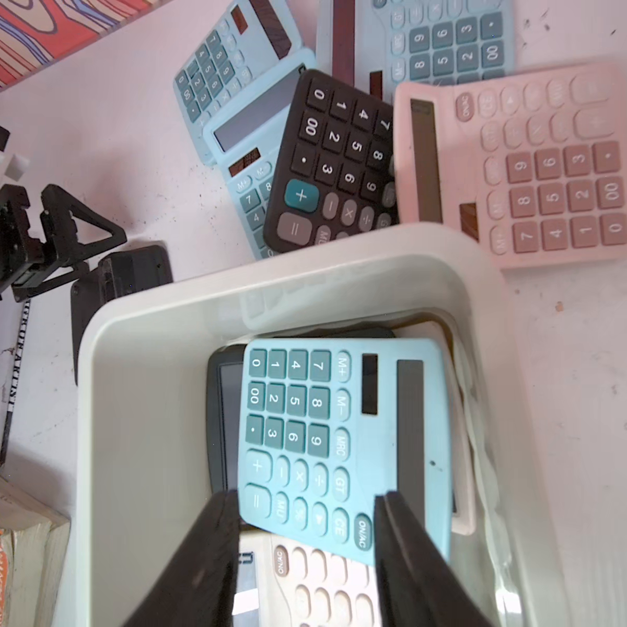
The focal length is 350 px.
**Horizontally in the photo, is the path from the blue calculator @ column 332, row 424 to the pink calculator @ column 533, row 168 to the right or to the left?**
right

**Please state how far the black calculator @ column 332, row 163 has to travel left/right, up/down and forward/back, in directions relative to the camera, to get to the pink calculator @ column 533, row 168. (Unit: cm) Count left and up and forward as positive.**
-13.1, -0.6, -0.9

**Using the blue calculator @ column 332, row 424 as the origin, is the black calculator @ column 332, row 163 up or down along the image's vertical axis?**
up

